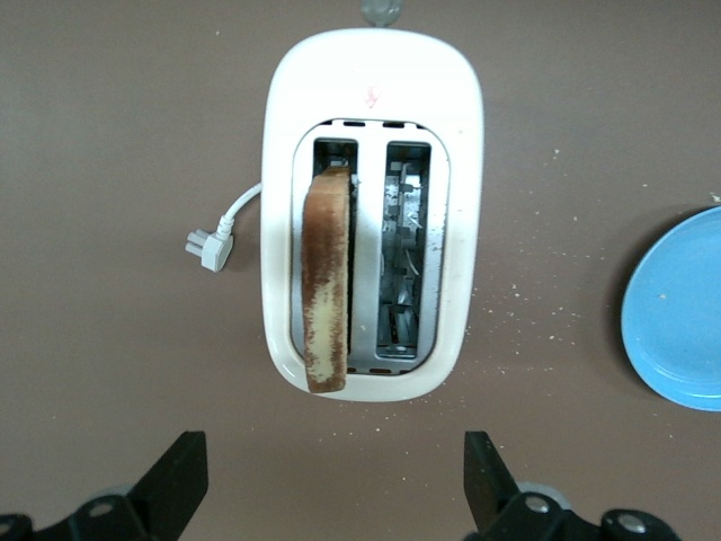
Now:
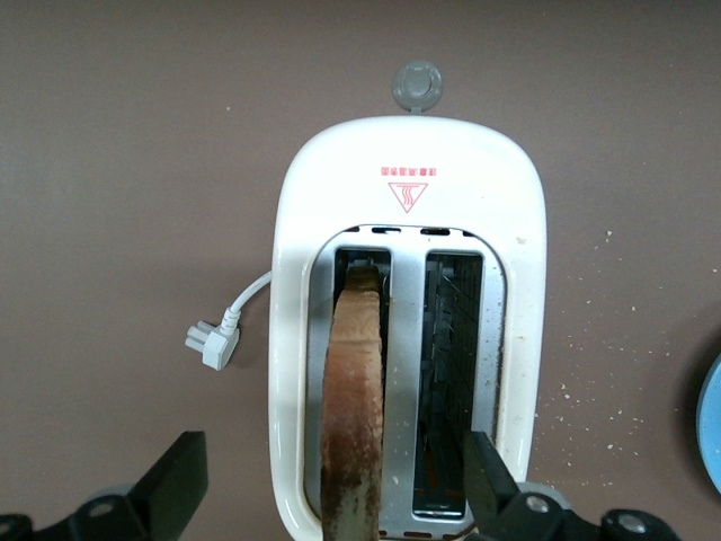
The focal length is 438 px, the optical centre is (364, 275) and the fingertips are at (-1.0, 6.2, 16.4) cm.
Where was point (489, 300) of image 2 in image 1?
[436, 182]
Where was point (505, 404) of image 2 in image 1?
[447, 264]
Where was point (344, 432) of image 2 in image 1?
[317, 246]
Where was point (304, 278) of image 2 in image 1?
[288, 163]
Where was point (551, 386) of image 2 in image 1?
[503, 286]
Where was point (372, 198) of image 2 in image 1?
[343, 95]
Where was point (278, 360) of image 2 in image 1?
[268, 230]
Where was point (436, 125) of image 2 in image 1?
[395, 35]
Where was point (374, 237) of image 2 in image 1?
[345, 130]
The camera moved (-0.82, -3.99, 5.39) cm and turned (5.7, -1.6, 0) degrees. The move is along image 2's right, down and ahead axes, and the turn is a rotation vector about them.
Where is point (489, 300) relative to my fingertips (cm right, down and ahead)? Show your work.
In image 1: (436, 182)
Lens distortion: small
Corrected for the turn = (436, 182) rotated by (-5.7, 1.6, 0) degrees = (447, 226)
Parallax in y = 226 − 300 = -74 px
Pixels from centre = 226 − 275 = -49 px
Depth = (focal length × move down − pixels from centre × move ahead) / parallax = (438 × (-3.99) − (-49) × 5.39) / (-74) = (-1747.62 − (-264.11)) / (-74) = -1483.51 / (-74) = 20.0 cm
Right of the camera = (x − centre x) × depth / focal length = (489 − 364) × 20.0 / 438 = 5.7 cm
Down from the camera = (y − centre y) × depth / focal length = (300 − 275) × 20.0 / 438 = 1.1 cm
Offset = (right, down, depth) − fingertips = (5.7, 1.1, 20.0) − (-1.0, 6.2, 16.4) = (6.7, -5.1, 3.6) cm
Between the fingers? no
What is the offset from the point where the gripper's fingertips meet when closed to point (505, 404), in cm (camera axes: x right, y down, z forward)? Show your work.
In image 1: (447, 264)
Lens distortion: small
Corrected for the turn = (447, 264) rotated by (-5.7, 1.6, 0) degrees = (460, 308)
Parallax in y = 308 − 404 = -96 px
Pixels from centre = 308 − 275 = 33 px
Depth = (focal length × move down − pixels from centre × move ahead) / parallax = (438 × (-3.99) − 33 × 5.39) / (-96) = (-1747.62 − 177.87) / (-96) = -1925.49 / (-96) = 20.1 cm
Right of the camera = (x − centre x) × depth / focal length = (505 − 364) × 20.1 / 438 = 6.5 cm
Down from the camera = (y − centre y) × depth / focal length = (404 − 275) × 20.1 / 438 = 5.9 cm
Offset = (right, down, depth) − fingertips = (6.5, 5.9, 20.1) − (-1.0, 6.2, 16.4) = (7.5, -0.3, 3.7) cm
Between the fingers? no
